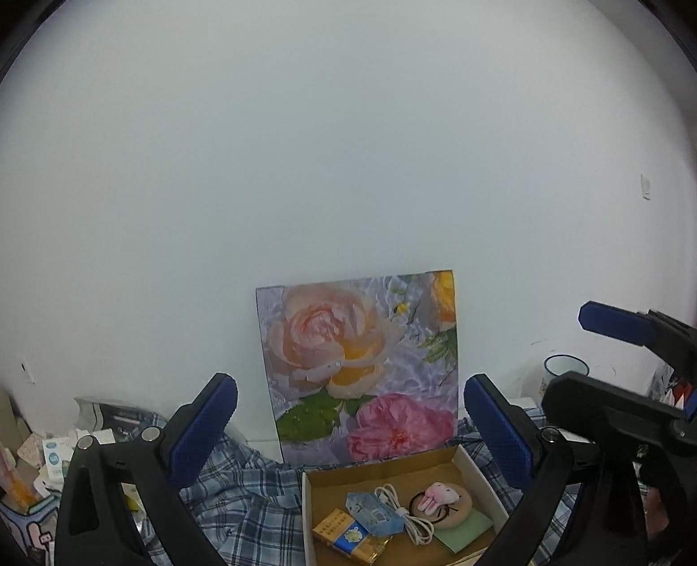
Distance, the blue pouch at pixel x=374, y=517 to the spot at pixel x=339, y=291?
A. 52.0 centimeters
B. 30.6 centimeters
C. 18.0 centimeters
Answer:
B.
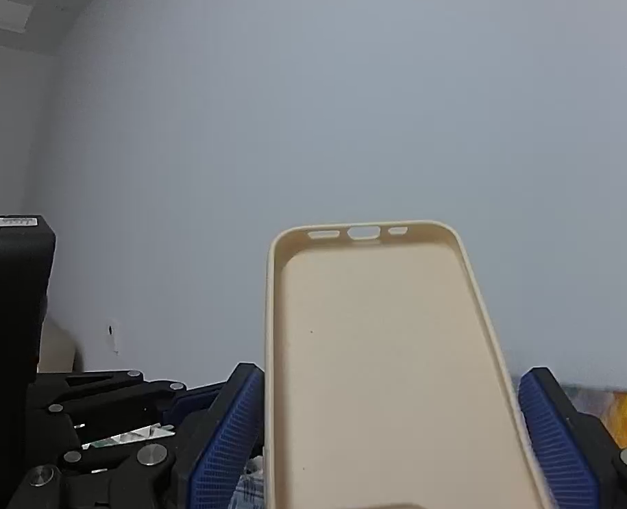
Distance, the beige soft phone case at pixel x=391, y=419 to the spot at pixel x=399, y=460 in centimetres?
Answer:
1.2 centimeters
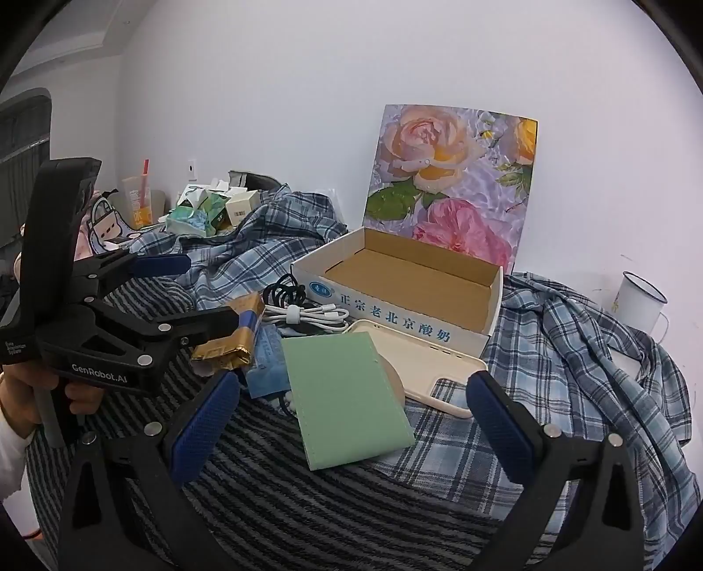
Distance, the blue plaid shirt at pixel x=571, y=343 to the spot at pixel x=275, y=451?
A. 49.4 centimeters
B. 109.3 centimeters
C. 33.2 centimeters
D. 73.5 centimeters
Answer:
C.
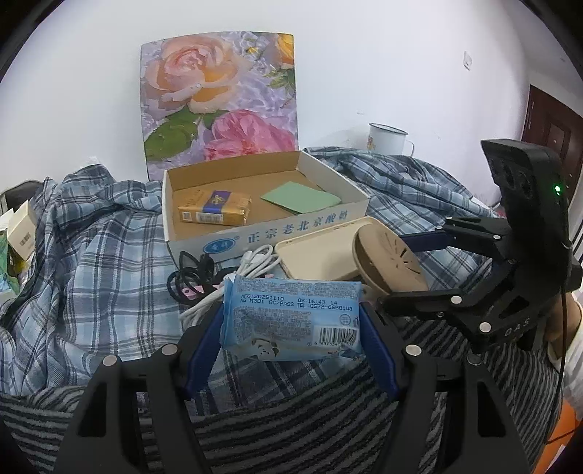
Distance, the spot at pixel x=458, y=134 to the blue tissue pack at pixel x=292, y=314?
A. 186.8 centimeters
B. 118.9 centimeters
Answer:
B.
